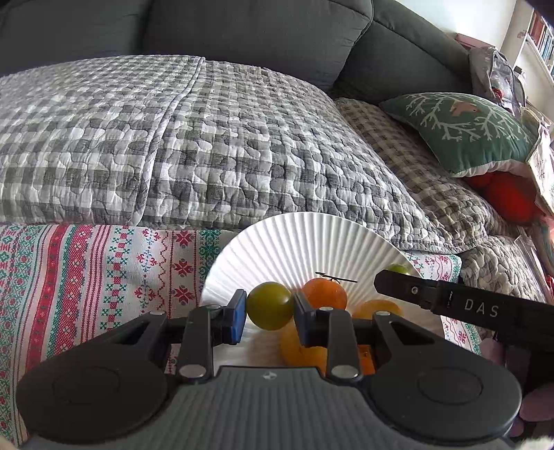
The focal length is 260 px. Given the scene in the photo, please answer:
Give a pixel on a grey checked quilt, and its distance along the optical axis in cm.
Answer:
(172, 138), 23.6 cm

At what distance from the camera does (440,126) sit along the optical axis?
15.30 inches

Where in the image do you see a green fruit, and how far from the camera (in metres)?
(269,305), 0.139 metres

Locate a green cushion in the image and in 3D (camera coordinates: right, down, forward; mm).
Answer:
[460,127], at (360, -205, 354)

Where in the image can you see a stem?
(338, 278)

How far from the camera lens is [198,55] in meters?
0.513

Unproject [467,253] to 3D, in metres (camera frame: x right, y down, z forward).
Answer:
(0.294, 0.024, 0.299)

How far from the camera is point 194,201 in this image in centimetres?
23.1

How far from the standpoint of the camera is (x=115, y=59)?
41.8 cm

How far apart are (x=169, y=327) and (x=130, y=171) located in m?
0.172

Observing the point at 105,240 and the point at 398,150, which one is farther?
the point at 398,150

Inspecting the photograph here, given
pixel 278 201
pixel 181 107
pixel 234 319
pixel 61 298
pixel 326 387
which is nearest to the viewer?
pixel 326 387

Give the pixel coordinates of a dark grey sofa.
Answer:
(242, 27)

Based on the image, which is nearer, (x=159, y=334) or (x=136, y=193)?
(x=159, y=334)

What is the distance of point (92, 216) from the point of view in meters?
0.200

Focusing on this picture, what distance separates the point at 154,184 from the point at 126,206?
3.3 centimetres

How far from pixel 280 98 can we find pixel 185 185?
314 millimetres

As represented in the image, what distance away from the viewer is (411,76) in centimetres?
59.3

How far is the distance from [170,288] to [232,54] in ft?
1.953

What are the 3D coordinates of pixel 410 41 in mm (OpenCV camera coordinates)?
(447, -619, 547)

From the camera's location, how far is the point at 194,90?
0.357 m

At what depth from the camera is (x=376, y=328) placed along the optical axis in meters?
0.085

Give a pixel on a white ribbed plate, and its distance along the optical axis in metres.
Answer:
(305, 242), 0.230 metres
